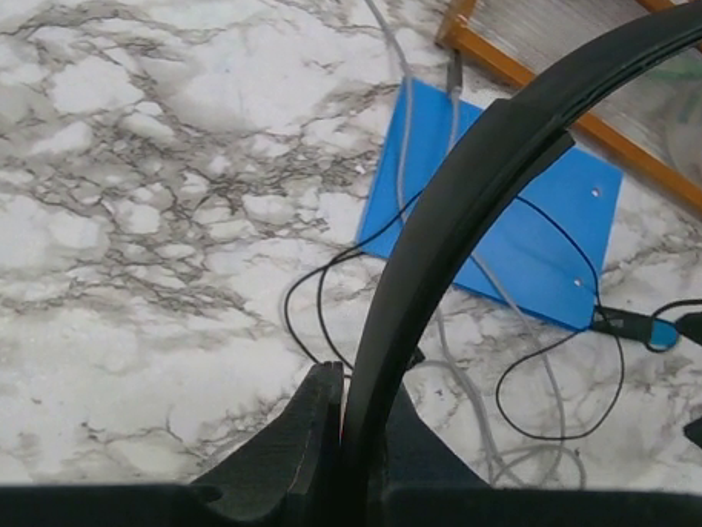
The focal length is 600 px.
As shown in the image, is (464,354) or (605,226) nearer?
(464,354)

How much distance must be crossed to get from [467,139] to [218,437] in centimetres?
38.5

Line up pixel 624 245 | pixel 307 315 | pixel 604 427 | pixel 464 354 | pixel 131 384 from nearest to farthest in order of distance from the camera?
pixel 131 384, pixel 307 315, pixel 464 354, pixel 604 427, pixel 624 245

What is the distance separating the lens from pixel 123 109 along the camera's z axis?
445mm

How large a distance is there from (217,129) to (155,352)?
6.73 inches

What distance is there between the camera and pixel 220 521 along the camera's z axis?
41 millimetres

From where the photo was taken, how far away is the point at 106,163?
0.44m

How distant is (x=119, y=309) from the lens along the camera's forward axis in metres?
0.42

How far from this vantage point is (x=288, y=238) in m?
0.47

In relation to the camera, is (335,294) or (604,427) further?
(604,427)

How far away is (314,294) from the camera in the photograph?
471 millimetres

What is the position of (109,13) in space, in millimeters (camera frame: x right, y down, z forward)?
(-173, -179, 452)

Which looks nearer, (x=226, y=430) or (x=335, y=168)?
(x=226, y=430)

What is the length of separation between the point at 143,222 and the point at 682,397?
53.0cm

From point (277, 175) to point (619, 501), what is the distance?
457mm

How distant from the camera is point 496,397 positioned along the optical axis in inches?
20.13

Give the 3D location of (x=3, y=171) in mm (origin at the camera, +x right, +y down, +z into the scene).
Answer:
(-229, -60, 414)

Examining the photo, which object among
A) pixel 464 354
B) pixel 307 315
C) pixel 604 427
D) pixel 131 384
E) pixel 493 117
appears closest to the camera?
pixel 493 117

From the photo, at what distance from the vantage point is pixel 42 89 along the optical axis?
0.43 metres

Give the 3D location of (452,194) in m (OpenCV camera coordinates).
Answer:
(0.015, -0.010, 0.087)

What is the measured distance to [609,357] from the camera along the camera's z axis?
1.830ft

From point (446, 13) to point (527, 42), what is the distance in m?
0.09

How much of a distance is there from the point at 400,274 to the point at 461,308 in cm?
43.2
